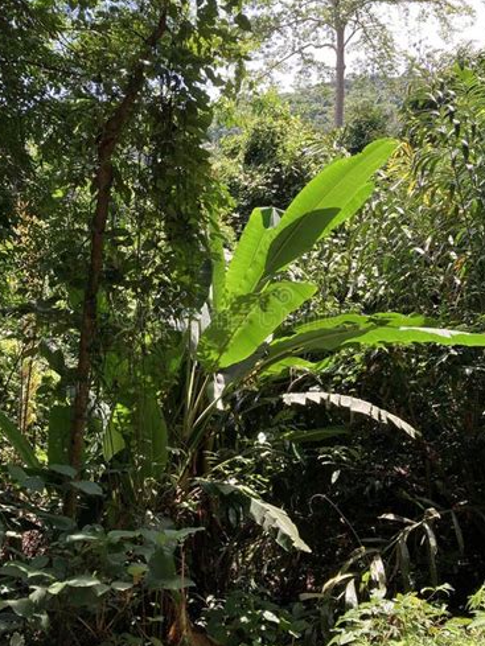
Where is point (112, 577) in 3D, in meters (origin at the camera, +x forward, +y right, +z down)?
(2.88, -0.52, 1.02)

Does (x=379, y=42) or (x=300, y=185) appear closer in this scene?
(x=300, y=185)

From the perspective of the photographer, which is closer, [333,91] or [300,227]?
[300,227]

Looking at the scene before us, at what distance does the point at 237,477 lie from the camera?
416cm

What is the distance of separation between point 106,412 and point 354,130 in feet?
32.0

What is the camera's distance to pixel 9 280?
14.8 ft

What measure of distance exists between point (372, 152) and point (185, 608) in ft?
8.56

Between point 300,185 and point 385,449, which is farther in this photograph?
point 300,185

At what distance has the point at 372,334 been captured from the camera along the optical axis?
3918 mm

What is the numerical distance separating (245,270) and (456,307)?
4.76 feet

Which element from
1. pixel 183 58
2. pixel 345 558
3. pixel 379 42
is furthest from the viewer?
pixel 379 42

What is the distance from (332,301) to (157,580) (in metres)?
2.89

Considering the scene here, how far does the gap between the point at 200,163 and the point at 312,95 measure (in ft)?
77.2

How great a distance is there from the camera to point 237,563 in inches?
170

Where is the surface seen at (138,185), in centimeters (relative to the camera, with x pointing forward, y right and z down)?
(328, -48, -63)

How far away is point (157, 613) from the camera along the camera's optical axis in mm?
3299

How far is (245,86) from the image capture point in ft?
12.0

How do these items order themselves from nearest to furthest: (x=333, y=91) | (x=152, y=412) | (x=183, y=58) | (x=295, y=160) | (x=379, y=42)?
(x=183, y=58) → (x=152, y=412) → (x=295, y=160) → (x=379, y=42) → (x=333, y=91)

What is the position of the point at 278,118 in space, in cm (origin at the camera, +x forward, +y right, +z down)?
(881, 44, -254)

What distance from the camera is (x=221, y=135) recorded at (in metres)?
10.6

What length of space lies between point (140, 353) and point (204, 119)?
43.5 inches

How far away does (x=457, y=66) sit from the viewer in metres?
4.96

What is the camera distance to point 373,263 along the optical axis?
518 cm
